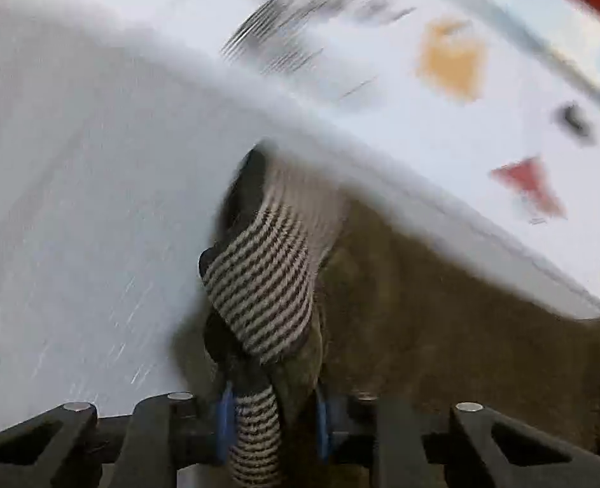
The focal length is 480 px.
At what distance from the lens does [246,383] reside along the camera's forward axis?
0.442 feet

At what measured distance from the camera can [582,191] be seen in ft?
1.34

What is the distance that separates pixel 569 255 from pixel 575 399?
140 millimetres

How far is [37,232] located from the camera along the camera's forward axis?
0.23 m

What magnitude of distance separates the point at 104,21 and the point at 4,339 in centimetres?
24.1

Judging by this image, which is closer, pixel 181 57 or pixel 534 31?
pixel 181 57

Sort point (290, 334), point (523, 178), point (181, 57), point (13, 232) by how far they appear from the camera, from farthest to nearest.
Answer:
1. point (523, 178)
2. point (181, 57)
3. point (13, 232)
4. point (290, 334)

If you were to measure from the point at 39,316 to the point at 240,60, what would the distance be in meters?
0.23

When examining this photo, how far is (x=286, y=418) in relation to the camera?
0.456 ft

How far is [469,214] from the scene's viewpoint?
1.107 feet

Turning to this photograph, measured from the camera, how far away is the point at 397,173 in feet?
1.08

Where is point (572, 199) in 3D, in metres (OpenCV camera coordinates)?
(0.259, -0.044, 0.396)

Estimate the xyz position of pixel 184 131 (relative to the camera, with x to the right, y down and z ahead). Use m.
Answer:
(-0.072, -0.071, 0.287)

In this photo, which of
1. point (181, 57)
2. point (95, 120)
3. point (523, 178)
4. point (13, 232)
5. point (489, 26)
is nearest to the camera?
point (13, 232)

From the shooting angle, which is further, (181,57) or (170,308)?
(181,57)

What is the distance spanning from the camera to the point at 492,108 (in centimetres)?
40.9

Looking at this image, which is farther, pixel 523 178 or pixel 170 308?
pixel 523 178

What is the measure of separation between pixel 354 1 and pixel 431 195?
0.22 m

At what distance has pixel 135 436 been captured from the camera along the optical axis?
0.08 m

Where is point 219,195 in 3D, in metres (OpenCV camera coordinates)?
(-0.047, -0.028, 0.273)

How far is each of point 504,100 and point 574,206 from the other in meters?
0.12

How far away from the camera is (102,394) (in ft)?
0.68

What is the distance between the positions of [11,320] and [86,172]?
96mm
